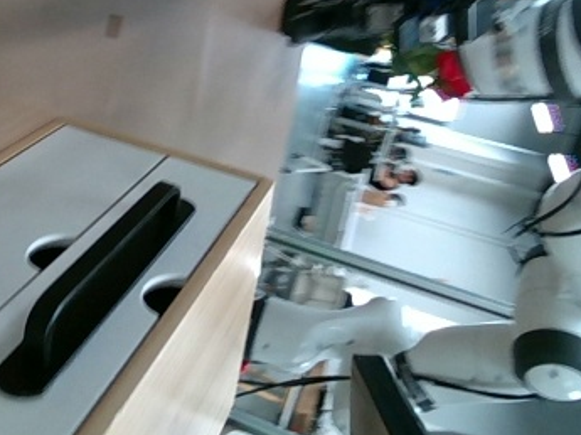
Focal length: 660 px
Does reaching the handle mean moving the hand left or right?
left
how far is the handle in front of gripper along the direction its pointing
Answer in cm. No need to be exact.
20
